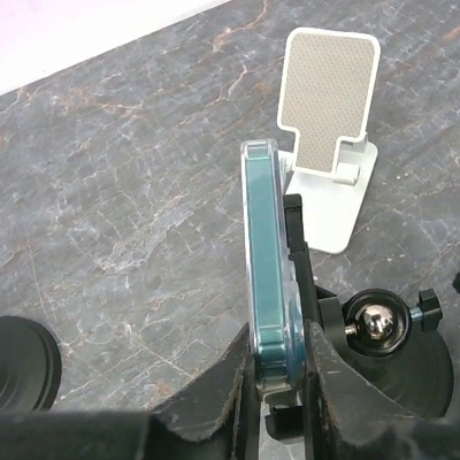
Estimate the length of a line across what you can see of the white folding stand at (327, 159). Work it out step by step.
Real size ≈ 16.0 cm
Endpoints: (325, 251), (330, 31)
Size in pixels = √((330 − 325)² + (251 − 31)²) = 220 px
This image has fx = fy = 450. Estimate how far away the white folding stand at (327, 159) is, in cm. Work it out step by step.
Distance from the camera = focal length × real size ÷ size in pixels = 450 × 16.0 ÷ 220 = 32.7 cm
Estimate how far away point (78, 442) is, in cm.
3.3
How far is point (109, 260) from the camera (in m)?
0.41
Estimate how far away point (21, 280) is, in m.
0.42
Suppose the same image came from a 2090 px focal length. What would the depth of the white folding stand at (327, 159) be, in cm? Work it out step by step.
Distance from the camera = focal length × real size ÷ size in pixels = 2090 × 16.0 ÷ 220 = 152.0 cm
